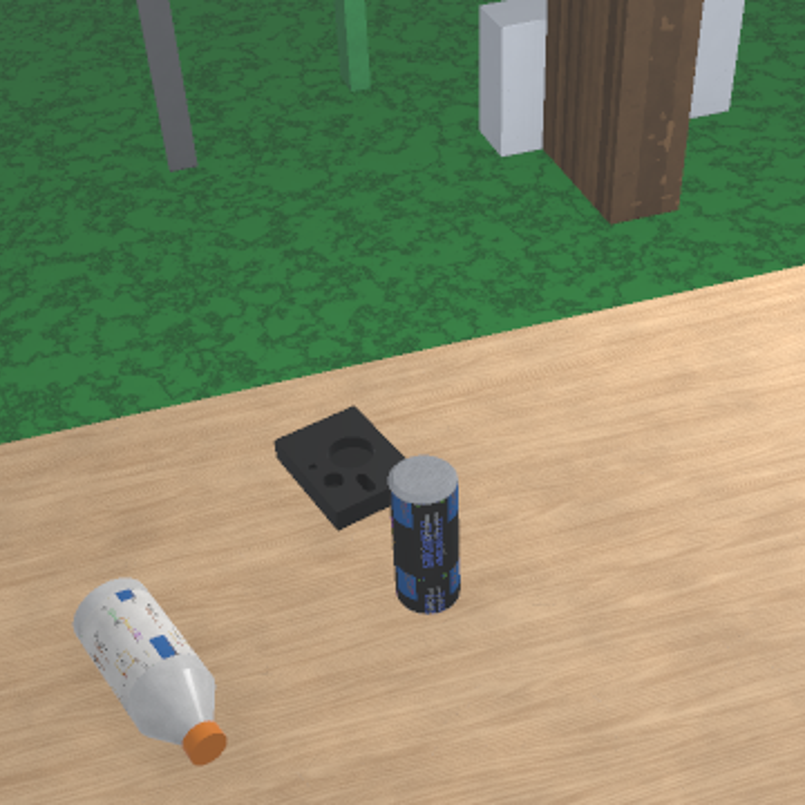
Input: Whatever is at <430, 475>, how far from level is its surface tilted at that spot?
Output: about 0°
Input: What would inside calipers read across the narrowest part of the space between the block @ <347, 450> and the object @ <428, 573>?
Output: about 7.7 centimeters
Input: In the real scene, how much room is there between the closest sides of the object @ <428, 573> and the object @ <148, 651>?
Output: about 17.0 centimeters
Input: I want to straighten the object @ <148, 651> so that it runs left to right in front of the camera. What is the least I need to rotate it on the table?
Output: about 53°
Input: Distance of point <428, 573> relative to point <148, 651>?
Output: about 22.4 centimeters
